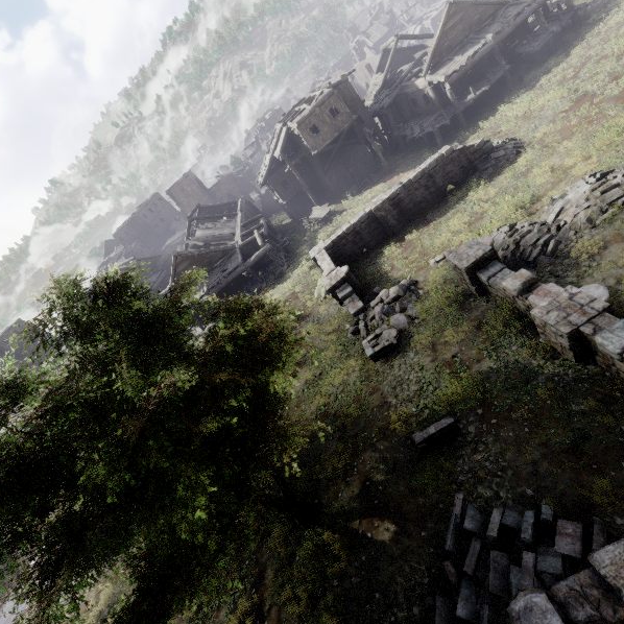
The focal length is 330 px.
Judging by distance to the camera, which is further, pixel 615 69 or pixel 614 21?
pixel 614 21

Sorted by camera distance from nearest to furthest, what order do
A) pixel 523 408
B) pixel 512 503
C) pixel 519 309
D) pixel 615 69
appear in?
1. pixel 512 503
2. pixel 523 408
3. pixel 519 309
4. pixel 615 69

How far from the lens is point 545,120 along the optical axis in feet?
67.9

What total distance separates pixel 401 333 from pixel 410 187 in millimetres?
11308

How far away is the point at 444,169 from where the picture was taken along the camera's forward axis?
21280 mm

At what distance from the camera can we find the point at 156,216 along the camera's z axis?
68652 mm

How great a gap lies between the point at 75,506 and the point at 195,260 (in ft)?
83.5

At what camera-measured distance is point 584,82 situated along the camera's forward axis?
806 inches

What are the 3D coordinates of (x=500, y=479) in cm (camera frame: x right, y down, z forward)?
(481, 428, 859)

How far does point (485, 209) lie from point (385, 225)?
6.02m

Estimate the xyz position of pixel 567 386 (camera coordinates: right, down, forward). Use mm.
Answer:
(7028, 2056, 9294)

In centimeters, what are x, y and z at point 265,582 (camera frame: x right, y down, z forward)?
(-144, 836, 1029)

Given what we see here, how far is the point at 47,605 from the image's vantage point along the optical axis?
5236mm

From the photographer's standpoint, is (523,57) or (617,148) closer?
(617,148)

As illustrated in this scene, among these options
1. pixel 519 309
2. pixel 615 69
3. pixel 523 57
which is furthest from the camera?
pixel 523 57

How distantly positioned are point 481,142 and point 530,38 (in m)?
14.7

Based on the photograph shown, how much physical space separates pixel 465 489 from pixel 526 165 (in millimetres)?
18047

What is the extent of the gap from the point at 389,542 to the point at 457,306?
916cm

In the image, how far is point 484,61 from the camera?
28.5 meters

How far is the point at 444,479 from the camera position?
935cm

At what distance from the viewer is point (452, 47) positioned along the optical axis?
28167 millimetres

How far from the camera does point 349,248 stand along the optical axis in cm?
2271
